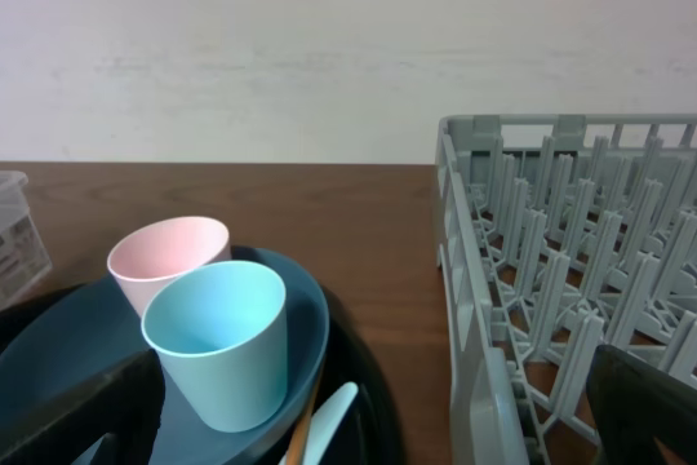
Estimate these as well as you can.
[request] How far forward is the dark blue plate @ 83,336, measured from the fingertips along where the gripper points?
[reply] ~15.7 centimetres.
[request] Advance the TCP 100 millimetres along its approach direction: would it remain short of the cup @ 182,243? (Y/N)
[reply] Y.
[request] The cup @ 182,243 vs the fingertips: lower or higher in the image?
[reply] Higher.
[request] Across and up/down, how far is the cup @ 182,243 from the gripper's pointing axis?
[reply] 13.9 centimetres to the left; 6.1 centimetres down.
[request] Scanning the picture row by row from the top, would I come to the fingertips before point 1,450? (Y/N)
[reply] Y.
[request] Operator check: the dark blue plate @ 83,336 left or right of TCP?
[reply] Left.
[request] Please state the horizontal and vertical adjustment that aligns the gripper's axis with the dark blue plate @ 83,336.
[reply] 20.3 centimetres to the left; 11.5 centimetres down.
